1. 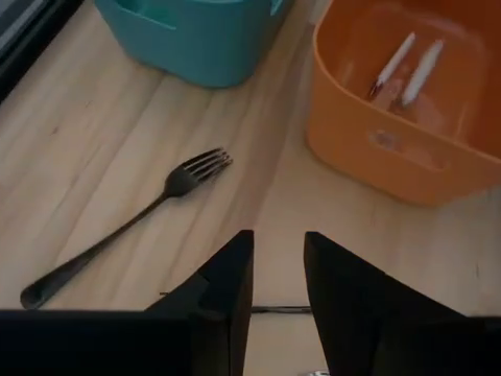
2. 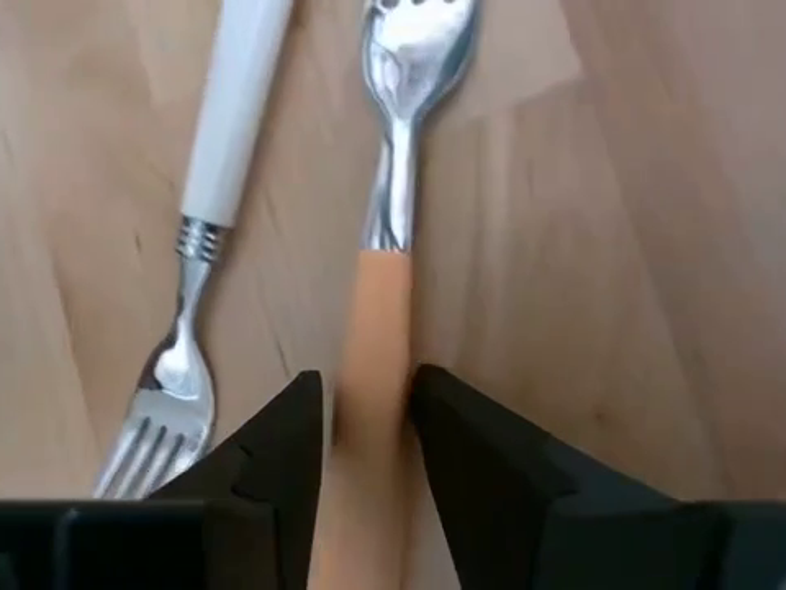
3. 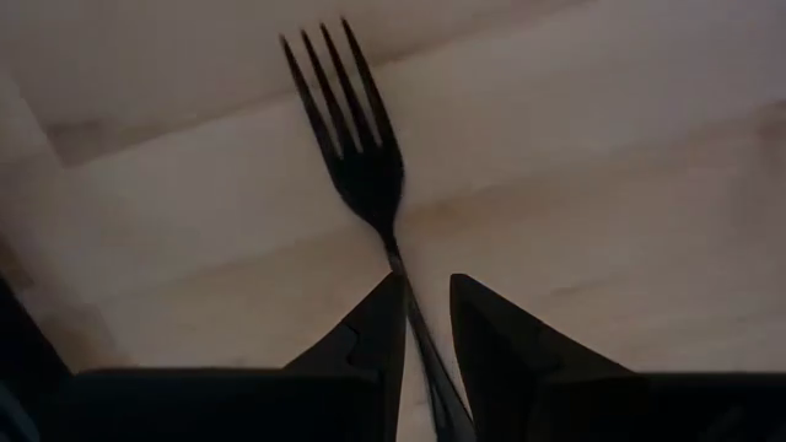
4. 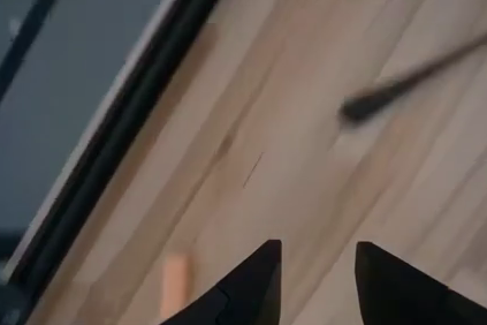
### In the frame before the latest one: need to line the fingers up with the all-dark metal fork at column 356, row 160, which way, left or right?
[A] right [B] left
[B]

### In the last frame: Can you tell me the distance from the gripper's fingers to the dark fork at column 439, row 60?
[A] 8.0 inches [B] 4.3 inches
[A]

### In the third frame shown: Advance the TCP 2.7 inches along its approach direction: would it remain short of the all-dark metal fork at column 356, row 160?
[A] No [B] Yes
[A]

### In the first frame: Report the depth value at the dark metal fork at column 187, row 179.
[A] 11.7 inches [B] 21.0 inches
[A]

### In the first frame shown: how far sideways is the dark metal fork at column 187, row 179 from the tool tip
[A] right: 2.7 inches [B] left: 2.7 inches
[B]

